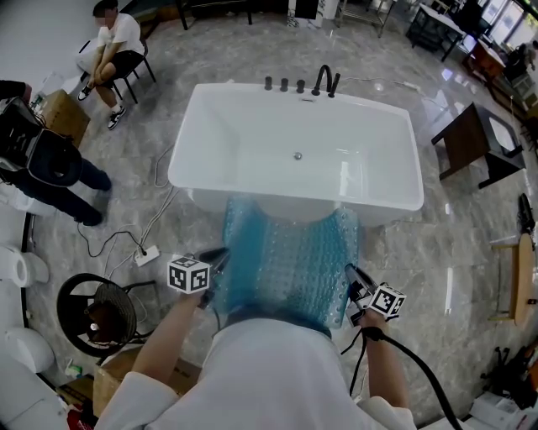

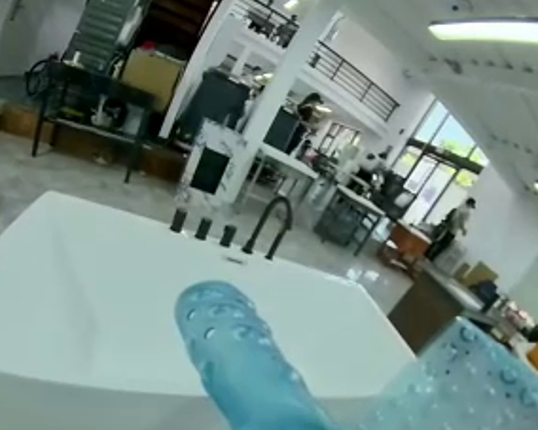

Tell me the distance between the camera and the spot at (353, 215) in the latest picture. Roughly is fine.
4.1m.
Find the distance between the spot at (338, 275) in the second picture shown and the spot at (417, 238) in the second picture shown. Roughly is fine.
2.0m.
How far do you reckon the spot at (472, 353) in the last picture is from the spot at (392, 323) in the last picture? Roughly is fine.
1.9m.
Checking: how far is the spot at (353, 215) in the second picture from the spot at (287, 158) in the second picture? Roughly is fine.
1.4m.
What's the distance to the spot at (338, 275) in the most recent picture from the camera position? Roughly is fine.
3.0m.
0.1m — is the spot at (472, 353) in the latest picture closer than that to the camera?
No.
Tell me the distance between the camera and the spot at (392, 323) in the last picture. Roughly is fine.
2.0m.
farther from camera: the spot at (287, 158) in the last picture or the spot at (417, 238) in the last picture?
The spot at (417, 238) in the last picture.
